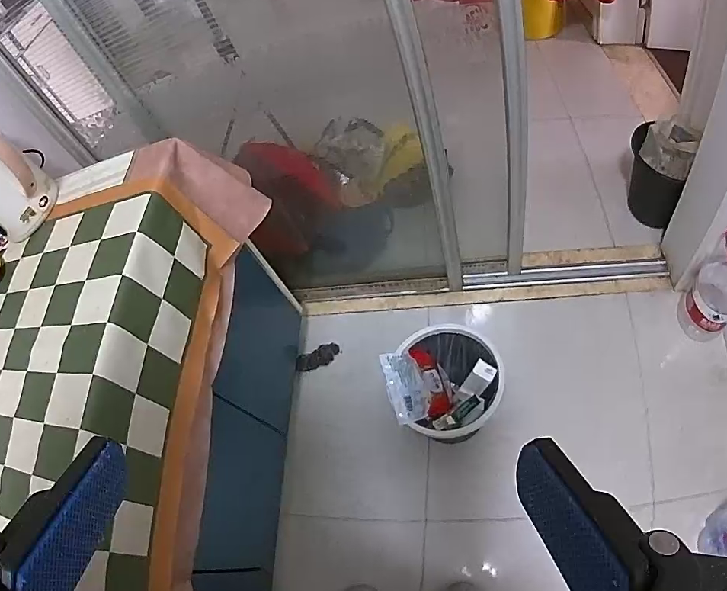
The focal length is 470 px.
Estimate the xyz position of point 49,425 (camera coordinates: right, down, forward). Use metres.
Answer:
(-0.421, 0.176, 0.520)

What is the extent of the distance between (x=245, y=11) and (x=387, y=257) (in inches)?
30.45

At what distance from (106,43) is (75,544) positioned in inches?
35.46

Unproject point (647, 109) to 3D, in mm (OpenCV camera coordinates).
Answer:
(1164, -747, 1553)

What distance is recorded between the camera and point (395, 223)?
1.161m

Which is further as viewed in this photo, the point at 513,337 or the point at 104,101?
the point at 513,337

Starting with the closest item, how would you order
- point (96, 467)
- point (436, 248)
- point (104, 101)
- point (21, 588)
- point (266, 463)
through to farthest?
point (21, 588) → point (96, 467) → point (104, 101) → point (266, 463) → point (436, 248)

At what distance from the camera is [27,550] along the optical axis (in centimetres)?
6.3

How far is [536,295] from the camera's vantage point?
51.91 inches

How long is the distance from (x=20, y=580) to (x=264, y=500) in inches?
41.57

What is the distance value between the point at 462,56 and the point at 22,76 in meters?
0.864

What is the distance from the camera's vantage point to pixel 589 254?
4.395 ft

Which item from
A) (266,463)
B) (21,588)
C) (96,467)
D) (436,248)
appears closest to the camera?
(21,588)

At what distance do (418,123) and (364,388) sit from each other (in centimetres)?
74.3

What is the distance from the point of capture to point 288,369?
1208 mm

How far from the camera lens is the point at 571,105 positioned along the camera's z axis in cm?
164.9

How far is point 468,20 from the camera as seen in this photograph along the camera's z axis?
0.686m

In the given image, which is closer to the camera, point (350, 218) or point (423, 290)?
point (350, 218)

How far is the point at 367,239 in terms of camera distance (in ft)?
4.019

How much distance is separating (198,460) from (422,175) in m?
0.725

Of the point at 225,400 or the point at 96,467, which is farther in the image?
the point at 225,400

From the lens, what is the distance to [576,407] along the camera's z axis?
1.143 meters

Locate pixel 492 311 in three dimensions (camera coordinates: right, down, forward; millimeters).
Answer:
(374, 45, 1332)
